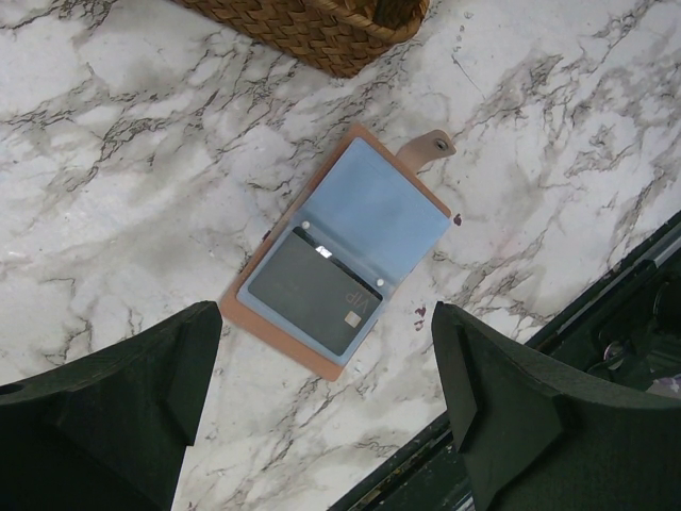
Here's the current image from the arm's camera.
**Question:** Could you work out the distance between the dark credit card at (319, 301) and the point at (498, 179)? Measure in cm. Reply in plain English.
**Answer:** approx 18.4 centimetres

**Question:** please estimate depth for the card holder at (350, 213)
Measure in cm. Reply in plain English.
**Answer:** About 28.6 centimetres.

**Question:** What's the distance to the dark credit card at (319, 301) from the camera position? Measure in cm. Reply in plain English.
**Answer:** The dark credit card at (319, 301) sits about 29.0 centimetres away.

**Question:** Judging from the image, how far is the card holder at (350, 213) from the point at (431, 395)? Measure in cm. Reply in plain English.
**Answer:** The distance is about 17.5 centimetres.

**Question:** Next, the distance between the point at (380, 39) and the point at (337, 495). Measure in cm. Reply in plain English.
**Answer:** My estimate is 32.6 centimetres.

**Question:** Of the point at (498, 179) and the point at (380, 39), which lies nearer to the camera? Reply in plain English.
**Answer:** Should be the point at (380, 39).

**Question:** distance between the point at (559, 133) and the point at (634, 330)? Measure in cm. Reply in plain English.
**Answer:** Approximately 22.4 centimetres.

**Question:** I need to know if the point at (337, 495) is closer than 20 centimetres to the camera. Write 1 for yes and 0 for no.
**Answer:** 0

